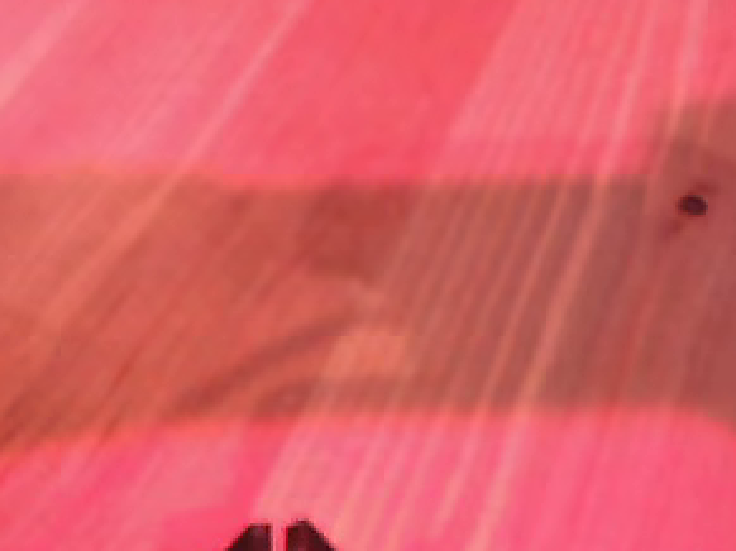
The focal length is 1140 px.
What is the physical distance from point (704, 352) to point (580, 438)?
3.4cm

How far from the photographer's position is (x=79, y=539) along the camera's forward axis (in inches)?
7.18

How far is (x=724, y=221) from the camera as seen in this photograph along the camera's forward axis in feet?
0.813

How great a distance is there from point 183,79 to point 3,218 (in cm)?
5.4

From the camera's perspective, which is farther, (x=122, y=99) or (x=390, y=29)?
(x=390, y=29)

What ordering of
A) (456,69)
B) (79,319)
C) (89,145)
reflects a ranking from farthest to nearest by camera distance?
(456,69) → (89,145) → (79,319)

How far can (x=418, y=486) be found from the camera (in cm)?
19.9

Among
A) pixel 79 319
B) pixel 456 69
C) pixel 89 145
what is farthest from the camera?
pixel 456 69

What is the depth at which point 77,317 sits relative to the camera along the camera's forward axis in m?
0.208

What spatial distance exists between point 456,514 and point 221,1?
0.442 feet

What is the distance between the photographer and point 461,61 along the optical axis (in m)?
0.266

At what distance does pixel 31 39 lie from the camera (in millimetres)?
249

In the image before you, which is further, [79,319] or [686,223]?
[686,223]

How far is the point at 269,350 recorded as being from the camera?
8.30 inches

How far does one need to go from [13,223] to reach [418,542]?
0.099 meters

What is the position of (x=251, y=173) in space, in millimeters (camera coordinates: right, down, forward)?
(-24, -21, 236)

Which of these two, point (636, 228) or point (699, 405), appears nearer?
point (699, 405)

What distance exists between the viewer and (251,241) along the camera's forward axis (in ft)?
0.740

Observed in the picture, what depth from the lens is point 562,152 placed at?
0.831ft

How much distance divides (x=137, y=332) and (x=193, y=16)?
8.8 centimetres

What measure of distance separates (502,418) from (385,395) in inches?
0.84

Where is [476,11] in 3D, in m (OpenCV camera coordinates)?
(0.025, -0.062, 0.277)

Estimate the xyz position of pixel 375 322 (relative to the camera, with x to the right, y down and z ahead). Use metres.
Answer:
(0.001, 0.009, 0.218)
